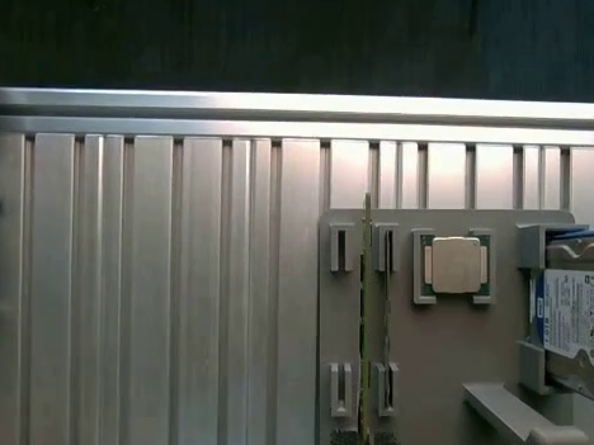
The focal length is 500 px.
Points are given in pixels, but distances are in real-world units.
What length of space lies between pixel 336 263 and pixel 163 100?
19.4 centimetres

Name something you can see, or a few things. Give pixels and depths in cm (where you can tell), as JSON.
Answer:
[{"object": "fixture", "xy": [442, 345], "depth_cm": 38.8}, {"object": "ram", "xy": [366, 318]}]

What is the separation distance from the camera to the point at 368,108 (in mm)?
413

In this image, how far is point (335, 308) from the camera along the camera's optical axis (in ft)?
1.302

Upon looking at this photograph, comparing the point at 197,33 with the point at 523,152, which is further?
the point at 197,33

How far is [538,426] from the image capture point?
280 millimetres

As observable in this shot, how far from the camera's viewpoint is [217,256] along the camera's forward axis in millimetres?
410

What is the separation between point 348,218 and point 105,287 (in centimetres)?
20.3

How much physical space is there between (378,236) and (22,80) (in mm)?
1232

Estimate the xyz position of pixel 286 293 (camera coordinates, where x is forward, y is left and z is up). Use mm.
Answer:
(403, 8, -58)

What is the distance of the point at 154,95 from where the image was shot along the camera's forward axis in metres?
0.422

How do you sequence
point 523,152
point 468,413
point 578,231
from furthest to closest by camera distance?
point 523,152
point 468,413
point 578,231

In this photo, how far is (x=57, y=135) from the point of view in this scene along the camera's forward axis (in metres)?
0.424

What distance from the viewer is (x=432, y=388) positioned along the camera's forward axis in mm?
385

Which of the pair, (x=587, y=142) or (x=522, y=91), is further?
(x=522, y=91)

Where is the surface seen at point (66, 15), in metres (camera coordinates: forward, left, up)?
(1.330, 0.571, 0.513)

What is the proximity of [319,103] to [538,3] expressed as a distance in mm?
1180

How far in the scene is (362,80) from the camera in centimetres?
129.0
